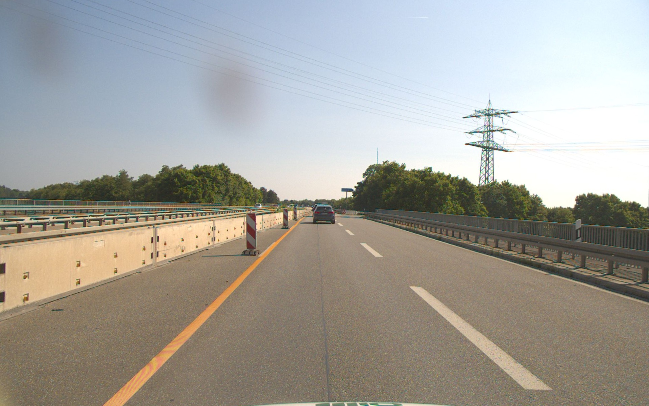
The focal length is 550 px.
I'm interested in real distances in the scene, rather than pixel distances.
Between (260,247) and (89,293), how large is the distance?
10096mm

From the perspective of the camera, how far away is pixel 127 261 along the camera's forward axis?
1092 cm

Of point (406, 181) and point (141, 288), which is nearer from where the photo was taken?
point (141, 288)

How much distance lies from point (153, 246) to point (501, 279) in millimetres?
7768

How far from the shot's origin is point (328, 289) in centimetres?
988

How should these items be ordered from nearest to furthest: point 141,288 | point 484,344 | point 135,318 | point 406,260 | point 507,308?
point 484,344
point 135,318
point 507,308
point 141,288
point 406,260

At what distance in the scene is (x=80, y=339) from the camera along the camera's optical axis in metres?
5.95

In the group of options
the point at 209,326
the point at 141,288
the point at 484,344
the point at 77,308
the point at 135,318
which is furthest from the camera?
the point at 141,288

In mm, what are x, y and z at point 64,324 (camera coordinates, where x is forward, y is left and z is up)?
(6702, 3256, -1462)

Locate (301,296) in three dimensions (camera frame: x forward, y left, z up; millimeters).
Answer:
(9099, 469, -1531)

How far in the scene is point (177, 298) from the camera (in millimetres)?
8626

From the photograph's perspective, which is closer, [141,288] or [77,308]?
[77,308]

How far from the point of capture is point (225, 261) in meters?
14.1

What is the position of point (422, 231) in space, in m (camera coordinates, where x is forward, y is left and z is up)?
(30.66, -5.22, -1.71)

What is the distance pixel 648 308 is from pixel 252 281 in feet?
22.3

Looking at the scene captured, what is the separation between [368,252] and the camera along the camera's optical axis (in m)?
17.9

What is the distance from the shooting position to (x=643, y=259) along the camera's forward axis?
10.9 meters

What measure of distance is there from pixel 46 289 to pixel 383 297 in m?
5.13

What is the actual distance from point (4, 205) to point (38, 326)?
37.0 meters

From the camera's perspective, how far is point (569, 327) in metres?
7.04

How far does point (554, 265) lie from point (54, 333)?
11.4 meters

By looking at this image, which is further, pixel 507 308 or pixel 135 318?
pixel 507 308

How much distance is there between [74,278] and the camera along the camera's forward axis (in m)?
8.69
